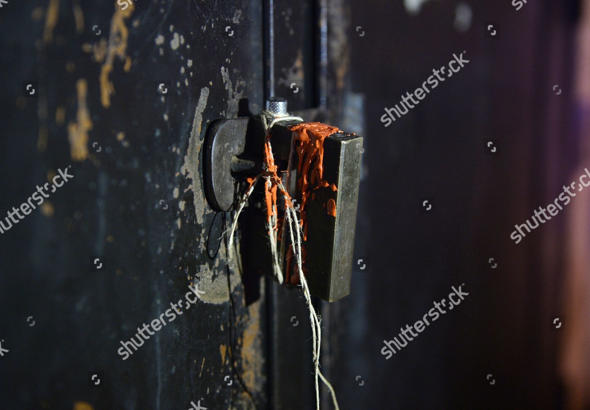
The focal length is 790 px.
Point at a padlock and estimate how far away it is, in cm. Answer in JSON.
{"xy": [305, 188], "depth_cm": 34.5}
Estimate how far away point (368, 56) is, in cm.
45.5
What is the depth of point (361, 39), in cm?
45.1
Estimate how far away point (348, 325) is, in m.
0.486
